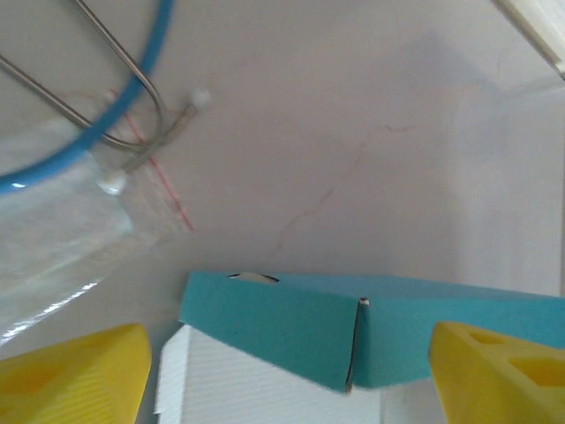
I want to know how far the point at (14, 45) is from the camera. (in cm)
approx. 16.7 cm
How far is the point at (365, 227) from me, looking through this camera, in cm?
approx. 30.2 cm
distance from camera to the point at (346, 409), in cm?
approx. 28.1 cm
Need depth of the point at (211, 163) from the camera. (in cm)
approx. 22.3 cm
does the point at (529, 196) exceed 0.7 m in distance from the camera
no
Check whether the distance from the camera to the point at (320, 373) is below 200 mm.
yes
